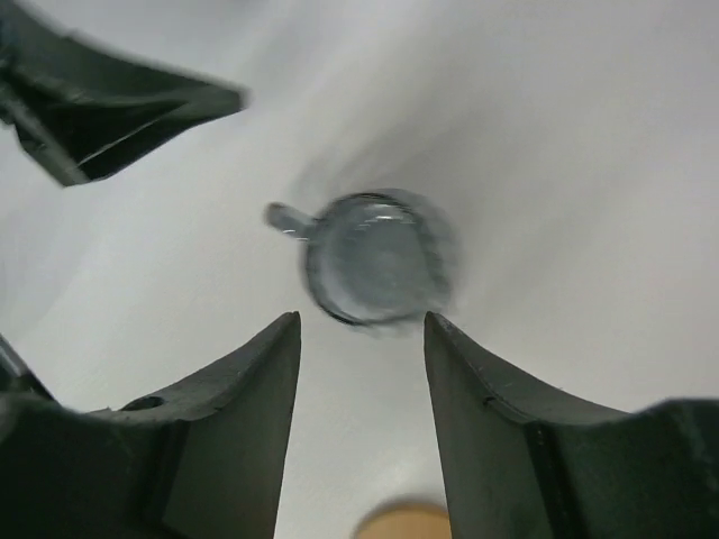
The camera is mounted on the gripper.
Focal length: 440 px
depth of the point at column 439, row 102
326mm

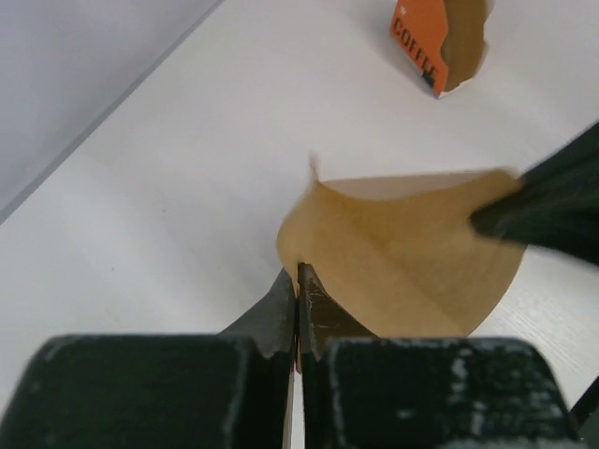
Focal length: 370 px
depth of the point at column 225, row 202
494mm

